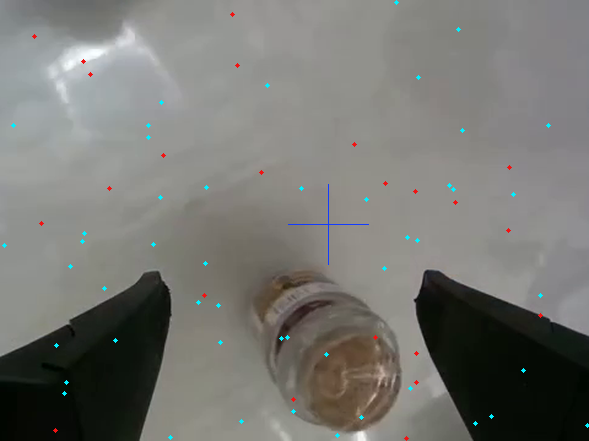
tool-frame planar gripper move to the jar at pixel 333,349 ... Right 1.1 centimetres, down 1.6 centimetres.
